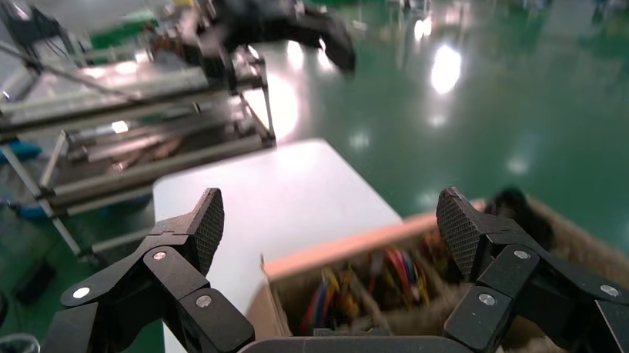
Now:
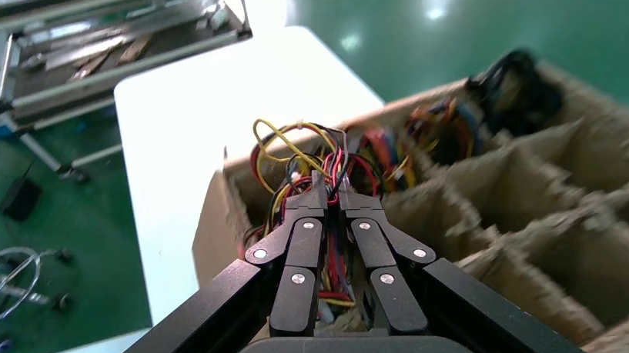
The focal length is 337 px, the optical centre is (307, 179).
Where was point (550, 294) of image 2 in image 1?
out of view
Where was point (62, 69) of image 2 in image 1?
[103, 162]
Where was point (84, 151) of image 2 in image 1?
[101, 237]
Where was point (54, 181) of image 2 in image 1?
[71, 264]
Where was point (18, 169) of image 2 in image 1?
[38, 251]
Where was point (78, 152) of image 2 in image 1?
[95, 237]
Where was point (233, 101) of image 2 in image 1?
[260, 205]
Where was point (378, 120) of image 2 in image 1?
[396, 243]
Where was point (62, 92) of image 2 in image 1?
[99, 183]
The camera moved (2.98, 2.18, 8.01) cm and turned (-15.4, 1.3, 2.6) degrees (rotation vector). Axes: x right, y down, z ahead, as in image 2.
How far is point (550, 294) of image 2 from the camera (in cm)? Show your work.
Same point in image 1: out of view, so can't triangulate
Depth ≈ 24.9 cm
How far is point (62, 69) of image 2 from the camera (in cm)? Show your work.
Same point in image 1: (103, 162)
Lens distortion: small
Without the rotation = (103, 162) rotated by (15.4, -1.3, -2.6) degrees = (79, 77)
Parallax in x = 79 − 62 = 17 px
Pixels from centre = 79 − 307 = -228 px
Depth = (focal length × move right − pixels from centre × move ahead) ÷ parallax = (337 × 2.98 − (-228) × 8.01) ÷ 17 = (1004.26 − (-1826.28)) ÷ 17 = 2830.54 ÷ 17 = 166.5 cm
